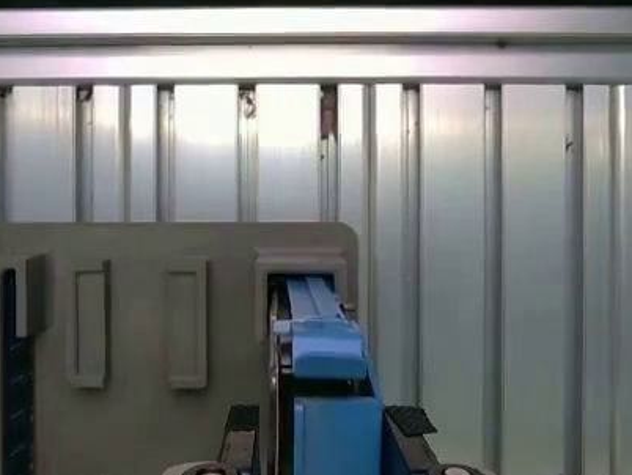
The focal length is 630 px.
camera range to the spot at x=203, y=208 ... 11.9 inches
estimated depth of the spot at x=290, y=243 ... 11.7 inches
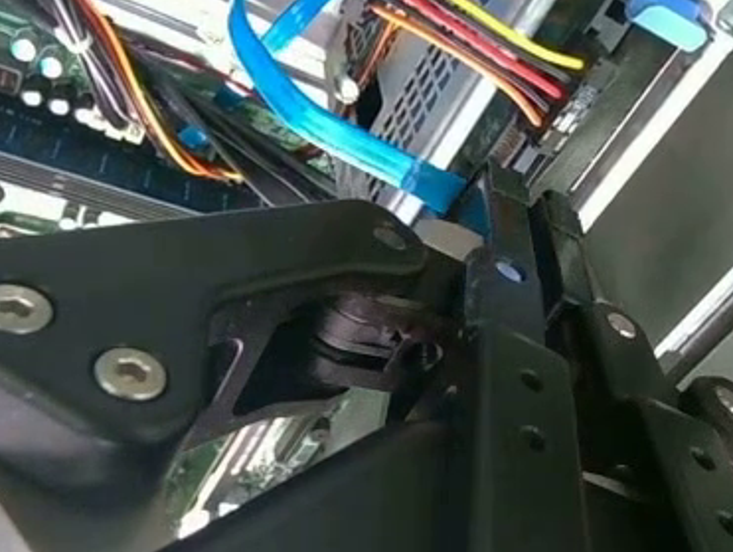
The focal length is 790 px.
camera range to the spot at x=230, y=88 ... 10.5 inches
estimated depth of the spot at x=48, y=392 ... 2.9 inches
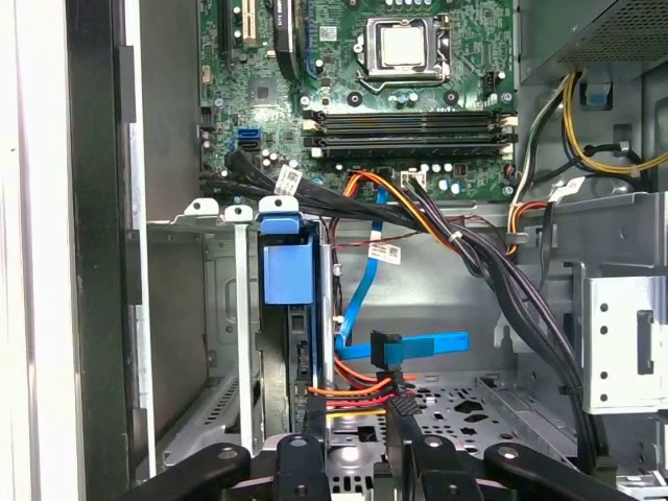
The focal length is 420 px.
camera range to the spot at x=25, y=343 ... 13.7 inches
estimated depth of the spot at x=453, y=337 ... 7.2 inches
